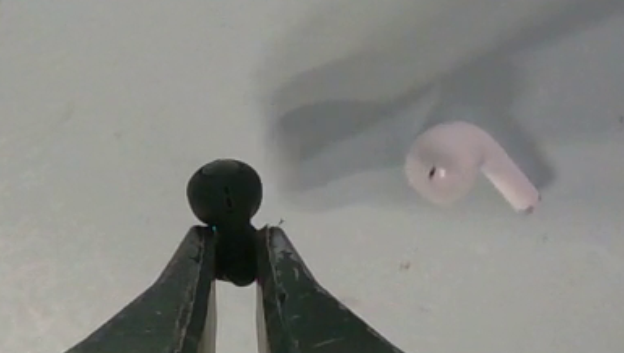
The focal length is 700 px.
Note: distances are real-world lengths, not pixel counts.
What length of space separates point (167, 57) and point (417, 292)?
8.3 centimetres

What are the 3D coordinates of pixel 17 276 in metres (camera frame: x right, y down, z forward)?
(-0.079, 0.027, 0.181)

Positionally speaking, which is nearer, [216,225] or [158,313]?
[158,313]

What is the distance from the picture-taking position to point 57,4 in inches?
5.75

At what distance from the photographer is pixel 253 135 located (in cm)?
15.9

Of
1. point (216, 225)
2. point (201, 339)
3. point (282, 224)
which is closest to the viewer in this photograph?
point (201, 339)

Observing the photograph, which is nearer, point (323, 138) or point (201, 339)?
point (201, 339)

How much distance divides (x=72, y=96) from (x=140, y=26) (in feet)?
0.08

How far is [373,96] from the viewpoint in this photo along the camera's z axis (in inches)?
6.02

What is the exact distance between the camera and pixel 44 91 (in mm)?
156

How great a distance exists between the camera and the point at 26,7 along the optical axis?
14.7 centimetres

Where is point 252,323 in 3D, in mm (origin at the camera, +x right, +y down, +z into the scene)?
(-8, 19, 92)

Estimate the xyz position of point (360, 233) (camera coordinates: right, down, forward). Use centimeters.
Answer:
(1.1, 1.4, 16.9)

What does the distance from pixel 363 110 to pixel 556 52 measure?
41 millimetres

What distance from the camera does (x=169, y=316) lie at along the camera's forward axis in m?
0.09

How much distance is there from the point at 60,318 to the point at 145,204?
0.05 meters

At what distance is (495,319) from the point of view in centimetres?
17.9

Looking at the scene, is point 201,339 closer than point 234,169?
Yes

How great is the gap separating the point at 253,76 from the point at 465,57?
0.147ft

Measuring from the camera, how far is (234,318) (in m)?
0.09

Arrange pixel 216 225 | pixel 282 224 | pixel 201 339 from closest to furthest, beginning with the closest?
pixel 201 339, pixel 216 225, pixel 282 224

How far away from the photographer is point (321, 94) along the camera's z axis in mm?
153
